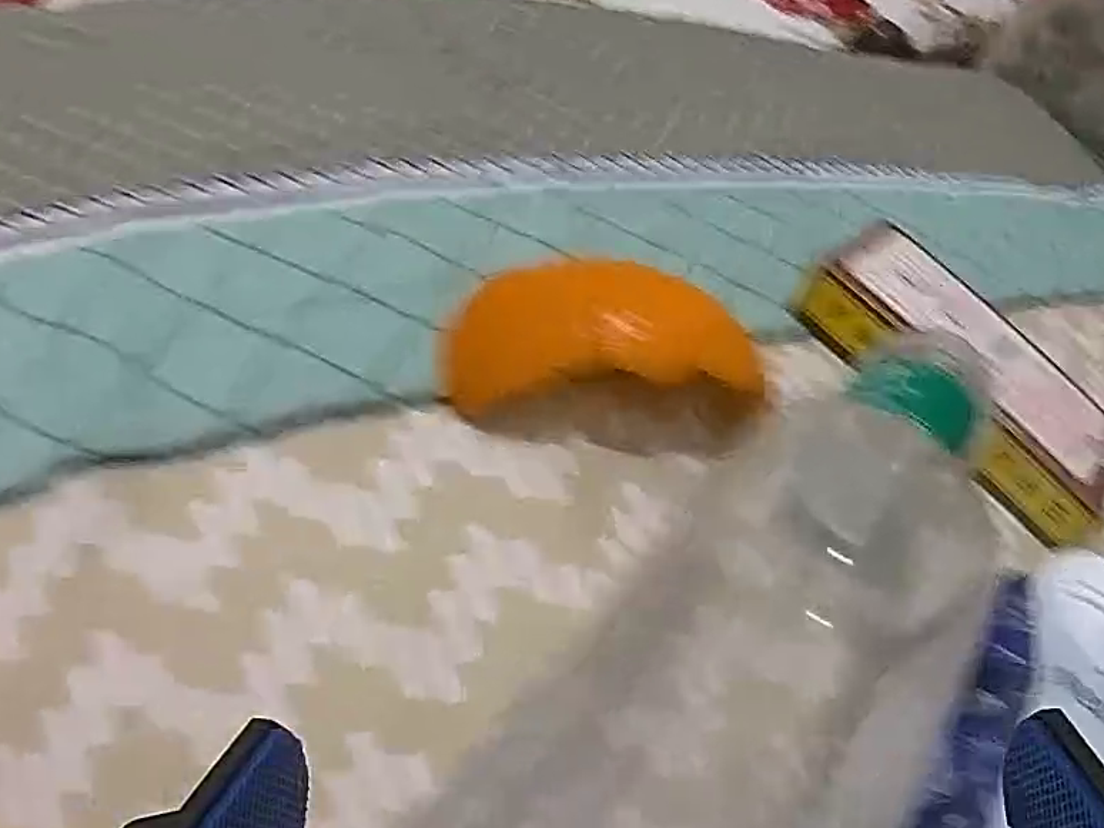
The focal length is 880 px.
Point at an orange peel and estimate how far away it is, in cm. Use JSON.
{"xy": [559, 321], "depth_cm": 20.3}
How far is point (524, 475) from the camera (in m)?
0.203
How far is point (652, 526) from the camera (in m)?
0.209
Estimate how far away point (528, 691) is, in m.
0.172
